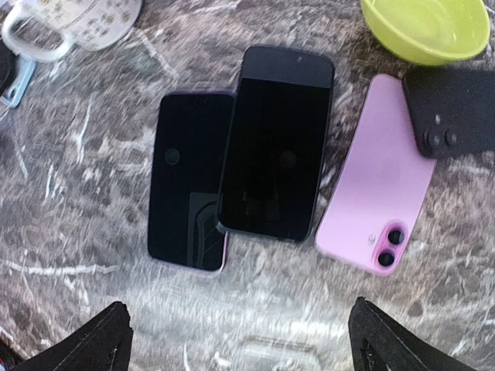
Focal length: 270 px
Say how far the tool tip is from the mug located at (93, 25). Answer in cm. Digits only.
26.8
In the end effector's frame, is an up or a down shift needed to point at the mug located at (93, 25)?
up
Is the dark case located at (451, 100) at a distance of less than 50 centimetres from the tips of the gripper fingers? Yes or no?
yes
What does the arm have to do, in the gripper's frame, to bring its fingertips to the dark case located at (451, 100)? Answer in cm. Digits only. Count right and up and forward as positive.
[16.7, 8.1, 11.0]
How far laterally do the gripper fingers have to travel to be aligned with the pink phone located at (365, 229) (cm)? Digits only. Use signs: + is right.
9.1
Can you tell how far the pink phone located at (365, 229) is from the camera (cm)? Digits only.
17.8
